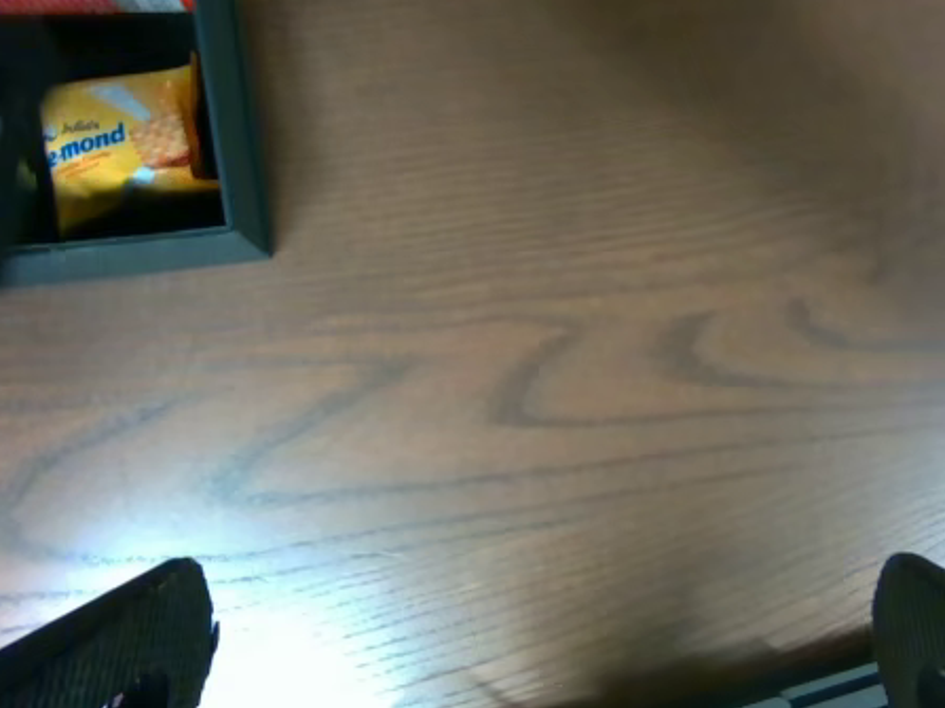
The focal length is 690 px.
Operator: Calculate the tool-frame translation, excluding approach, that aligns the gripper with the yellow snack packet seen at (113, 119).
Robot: It's 17 cm to the left and 4 cm up.
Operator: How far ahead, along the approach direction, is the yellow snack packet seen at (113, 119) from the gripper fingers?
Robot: 22 cm from the fingertips.
